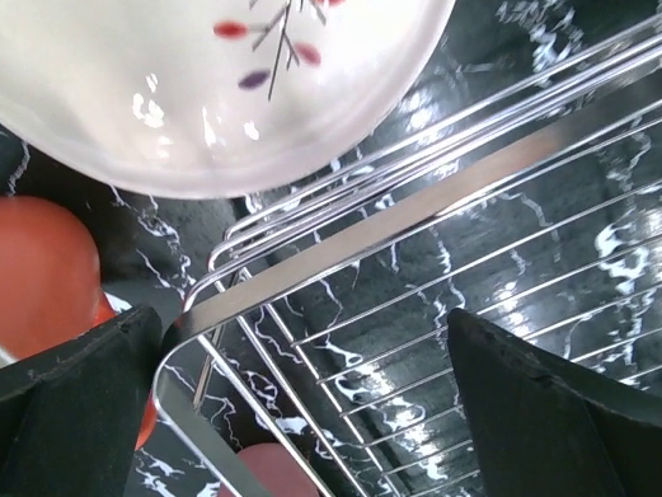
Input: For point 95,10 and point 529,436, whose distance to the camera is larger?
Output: The farther one is point 95,10.
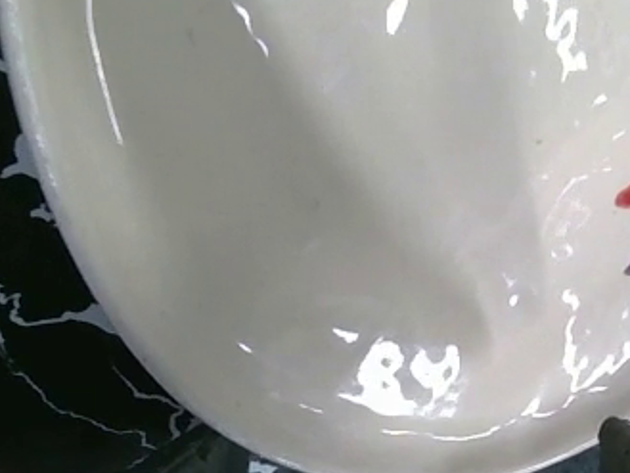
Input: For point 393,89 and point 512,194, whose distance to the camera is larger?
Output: The farther one is point 512,194.
